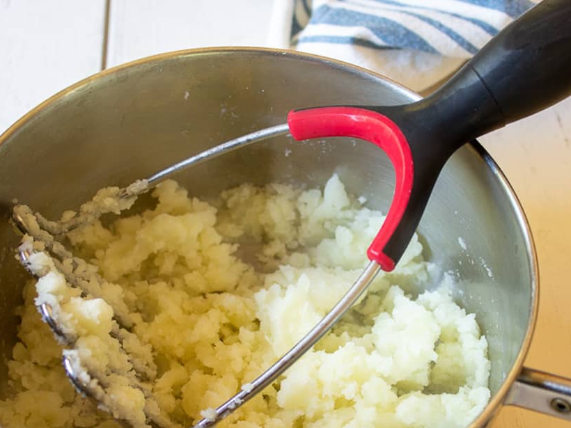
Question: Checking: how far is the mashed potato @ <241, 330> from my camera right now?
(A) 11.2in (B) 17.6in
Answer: (B)

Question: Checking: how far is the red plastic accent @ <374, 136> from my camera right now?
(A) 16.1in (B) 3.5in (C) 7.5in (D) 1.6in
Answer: (A)

